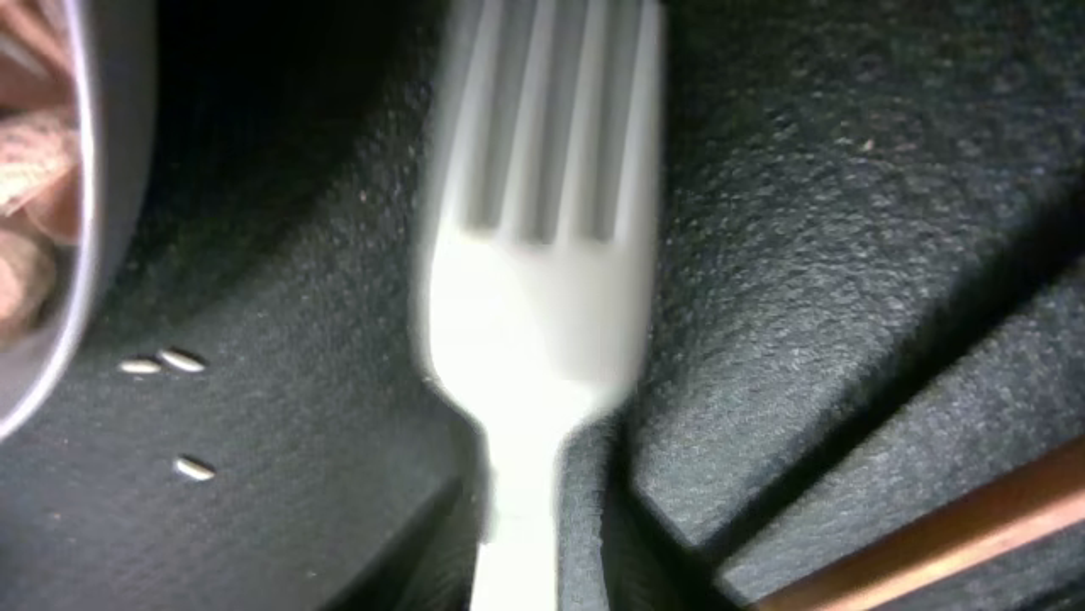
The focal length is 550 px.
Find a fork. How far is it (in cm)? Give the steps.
Location: (536, 260)
Opposite edges: (419, 297), (649, 310)
Apparent span = sqrt((649 - 419)**2 + (310 - 297)**2) = 230 px
Physical span ~ 2.9 cm
Depth = focal length * physical span / apparent span = 550 * 2.9 / 230 = 6.9 cm
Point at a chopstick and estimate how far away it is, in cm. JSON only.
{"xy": [1026, 506], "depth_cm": 8.2}
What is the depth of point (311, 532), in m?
0.113
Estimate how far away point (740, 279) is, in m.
0.070
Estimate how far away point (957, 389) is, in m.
0.074
